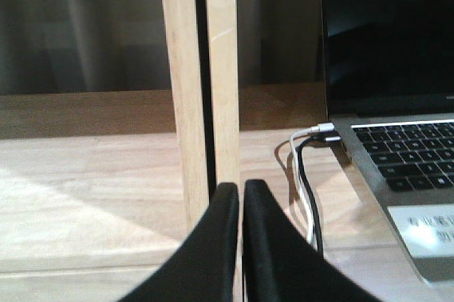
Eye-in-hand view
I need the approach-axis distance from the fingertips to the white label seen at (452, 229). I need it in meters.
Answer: 0.149 meters
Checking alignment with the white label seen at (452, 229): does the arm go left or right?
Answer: right
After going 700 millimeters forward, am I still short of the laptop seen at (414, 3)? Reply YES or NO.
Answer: NO
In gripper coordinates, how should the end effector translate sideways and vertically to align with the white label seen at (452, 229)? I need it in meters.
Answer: right 0.166 meters, down 0.128 meters
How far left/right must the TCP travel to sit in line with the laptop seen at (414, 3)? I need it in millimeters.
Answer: right 207 millimeters
